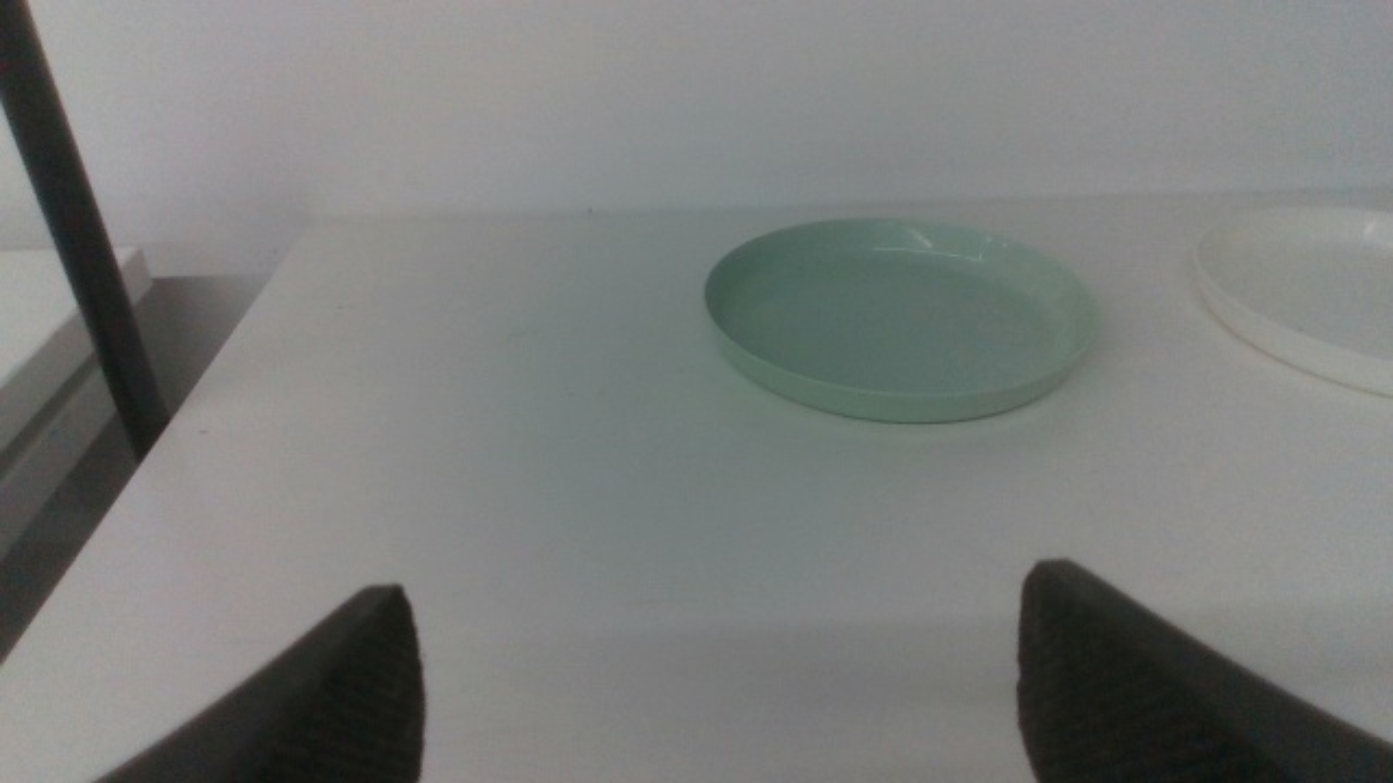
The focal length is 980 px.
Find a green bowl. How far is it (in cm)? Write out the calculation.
Location: (902, 316)
Endpoints: (712, 320), (1098, 320)
Span in the image = 1098 − 712 = 386 px
True span ≈ 18.4 cm
Distance = focal length × true span ÷ span in the image = 980 × 18.4 ÷ 386 = 46.7 cm
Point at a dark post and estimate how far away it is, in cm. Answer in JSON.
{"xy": [79, 218], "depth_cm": 38.4}
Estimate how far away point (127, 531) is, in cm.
36.8
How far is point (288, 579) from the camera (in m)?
0.346
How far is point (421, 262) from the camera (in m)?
0.578
